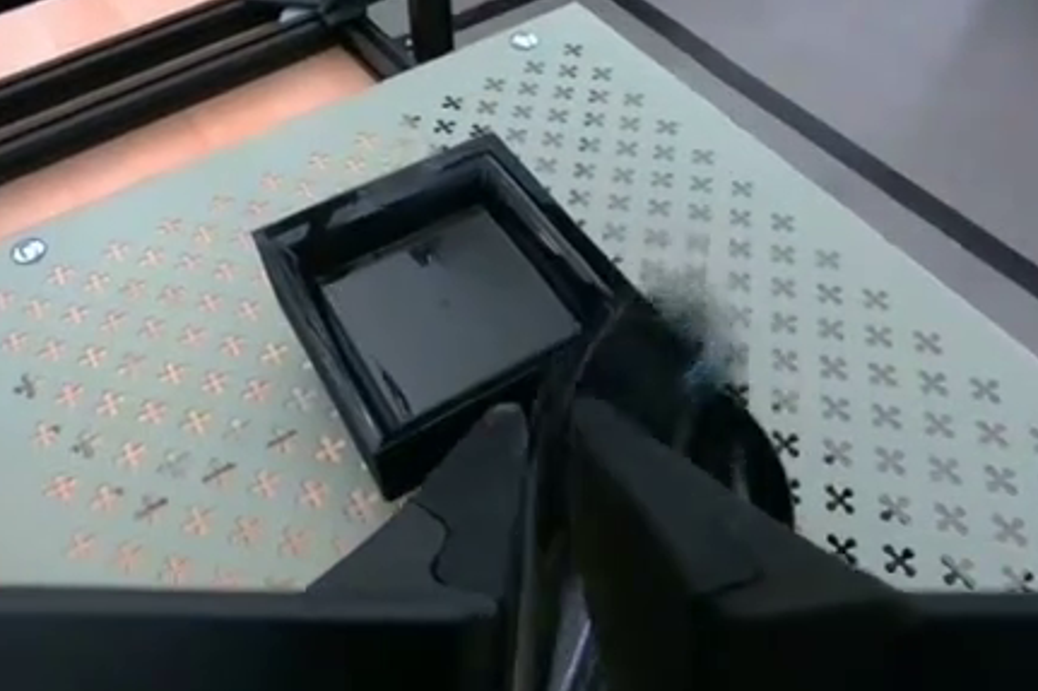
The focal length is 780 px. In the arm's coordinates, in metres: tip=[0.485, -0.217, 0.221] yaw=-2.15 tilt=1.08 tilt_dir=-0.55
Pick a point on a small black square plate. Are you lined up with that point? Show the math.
Small black square plate: at (441, 278)
Going straight down, the gripper lands at: (532, 590)
Gap right in the picture ≈ -0.017 m
Gap up in the picture ≈ 0.057 m
Picture right, in the arm's axes = (cos(yaw), sin(yaw)) = (cos(-2.15), sin(-2.15)) = (-0.547, -0.837)
Picture up, in the arm's axes = (-sin(yaw), cos(yaw)) = (0.837, -0.547)
Move = gap right × picture right + gap up × picture up = -0.017 × (-0.547, -0.837) + 0.057 × (0.837, -0.547) = (0.057, -0.017) m
Goal = tip + move = (0.485, -0.217) + (0.057, -0.017) = (0.542, -0.234) m
Distance to move = √(0.057² + (-0.017)²) = 0.059 m
Lined up (within 0.02 m)? 0.059 ≥ 0.02, so no
